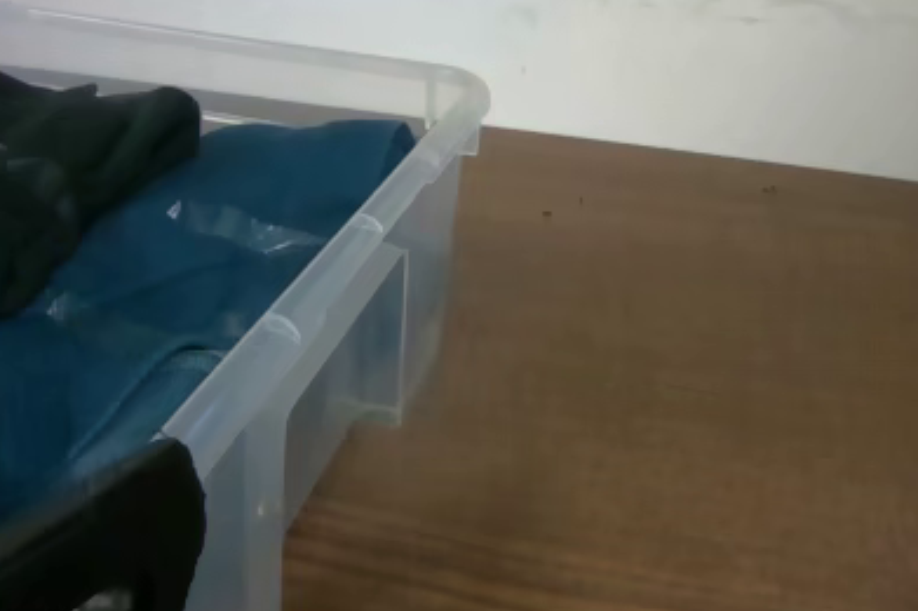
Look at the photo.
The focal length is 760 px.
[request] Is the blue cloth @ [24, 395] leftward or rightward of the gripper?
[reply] Left.
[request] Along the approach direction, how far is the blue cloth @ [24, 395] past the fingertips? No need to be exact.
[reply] About 9 centimeters.
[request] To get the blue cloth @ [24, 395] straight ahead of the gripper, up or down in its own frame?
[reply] Down.
